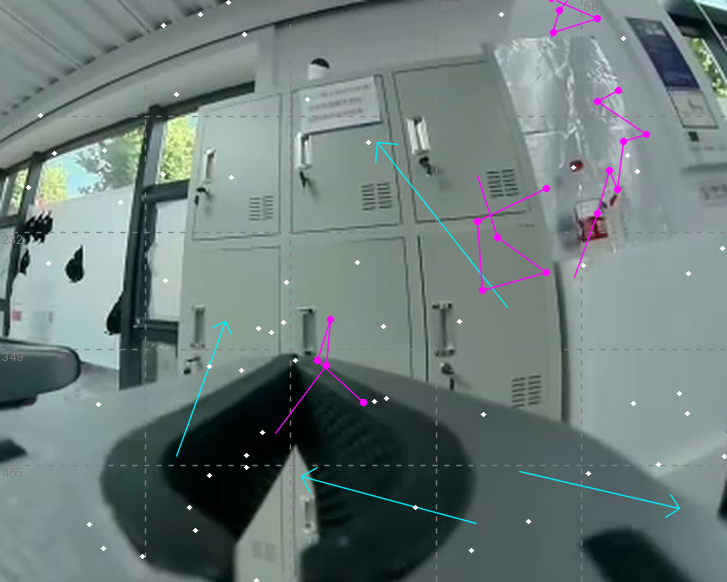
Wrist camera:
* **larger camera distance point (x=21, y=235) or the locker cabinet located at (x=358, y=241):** Point (x=21, y=235)
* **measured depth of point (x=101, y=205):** 1.60 meters
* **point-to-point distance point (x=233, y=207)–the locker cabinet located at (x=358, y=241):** 0.34 meters
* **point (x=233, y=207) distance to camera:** 0.72 meters
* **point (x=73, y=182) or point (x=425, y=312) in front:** Point (x=425, y=312)
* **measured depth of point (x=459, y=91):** 0.67 meters
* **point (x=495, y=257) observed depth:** 0.66 meters
